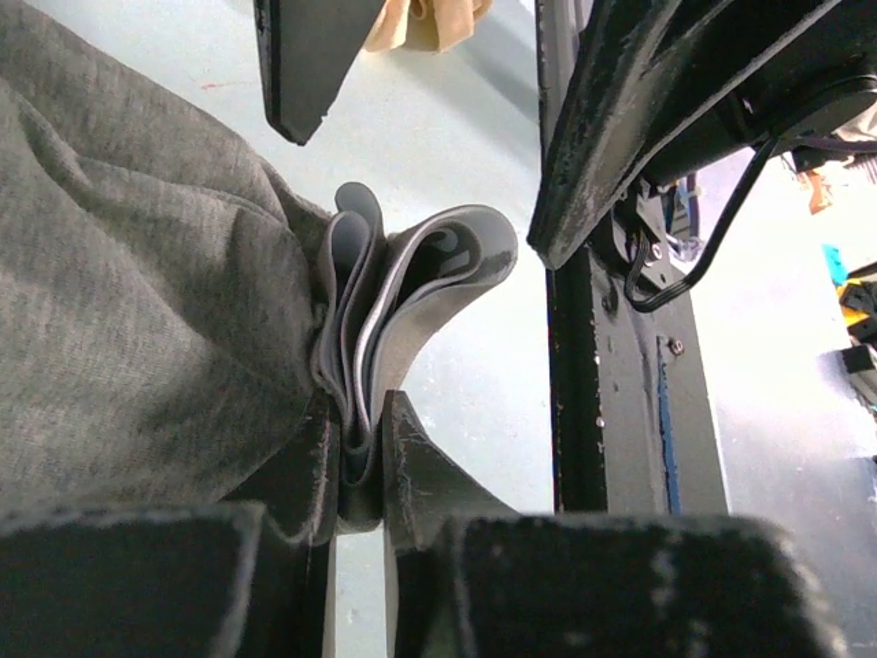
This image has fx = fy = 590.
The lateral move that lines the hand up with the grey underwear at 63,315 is 6 cm left.
